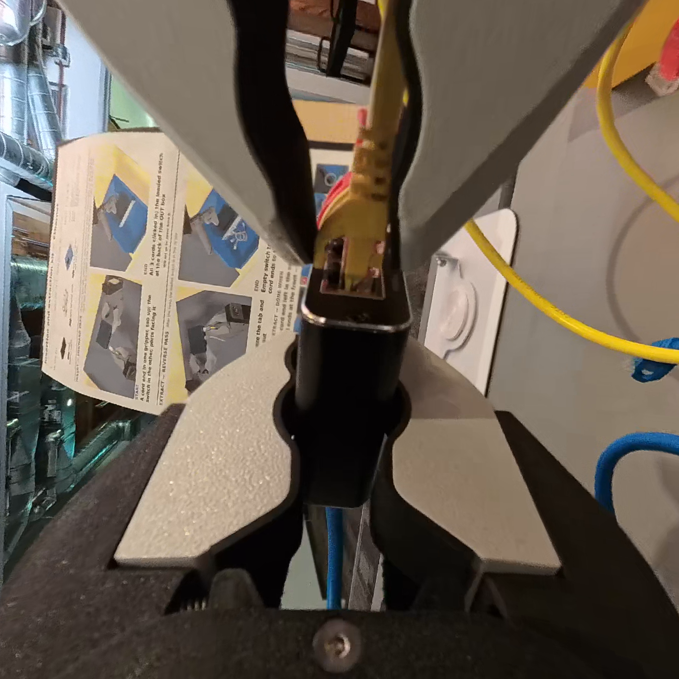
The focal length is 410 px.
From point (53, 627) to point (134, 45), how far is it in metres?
0.076

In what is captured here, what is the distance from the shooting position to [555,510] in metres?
0.069

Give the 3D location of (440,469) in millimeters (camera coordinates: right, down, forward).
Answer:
(20, 26, 77)

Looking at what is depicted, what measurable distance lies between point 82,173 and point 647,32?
515 mm

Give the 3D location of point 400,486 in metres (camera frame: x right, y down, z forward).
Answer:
(0.011, 0.027, 0.073)

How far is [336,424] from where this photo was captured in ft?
0.293

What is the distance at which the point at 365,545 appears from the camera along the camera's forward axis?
9.850ft

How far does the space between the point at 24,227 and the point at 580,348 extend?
150.24 inches

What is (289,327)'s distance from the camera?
0.402 metres

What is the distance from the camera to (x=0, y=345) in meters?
2.429

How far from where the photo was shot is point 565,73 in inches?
1.87

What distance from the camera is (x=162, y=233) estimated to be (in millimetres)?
417

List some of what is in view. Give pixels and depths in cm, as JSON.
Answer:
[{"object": "printed instruction sheet", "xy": [121, 271], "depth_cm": 43.5}, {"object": "white plate", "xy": [472, 297], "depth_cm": 45.9}, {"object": "grey table", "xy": [644, 422], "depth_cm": 24.9}, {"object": "small black switch", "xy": [351, 402], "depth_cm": 8.5}]

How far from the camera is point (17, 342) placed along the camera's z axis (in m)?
3.149

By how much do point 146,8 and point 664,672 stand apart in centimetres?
10.2
